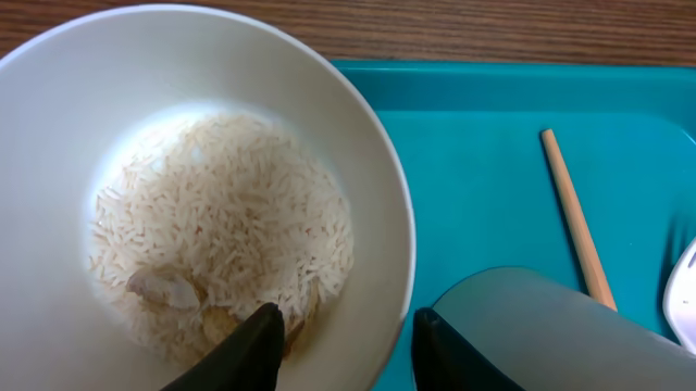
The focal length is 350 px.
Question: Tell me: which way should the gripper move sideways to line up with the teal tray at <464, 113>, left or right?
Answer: right

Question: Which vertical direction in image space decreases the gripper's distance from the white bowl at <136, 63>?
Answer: up

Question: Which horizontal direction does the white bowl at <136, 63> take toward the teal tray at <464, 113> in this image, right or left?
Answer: right

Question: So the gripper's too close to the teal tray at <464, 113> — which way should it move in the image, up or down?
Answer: down

